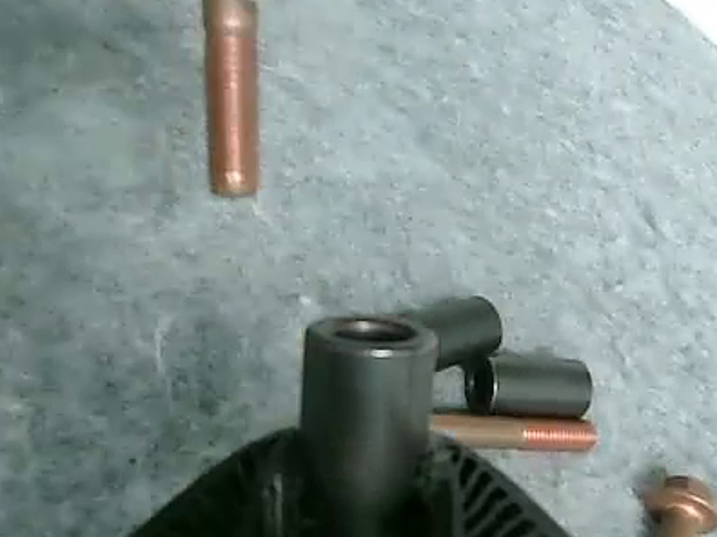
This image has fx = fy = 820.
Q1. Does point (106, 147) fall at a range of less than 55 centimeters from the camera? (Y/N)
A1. Y

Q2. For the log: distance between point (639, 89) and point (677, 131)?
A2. 2.7 centimeters

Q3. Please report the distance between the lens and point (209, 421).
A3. 19.8 centimeters

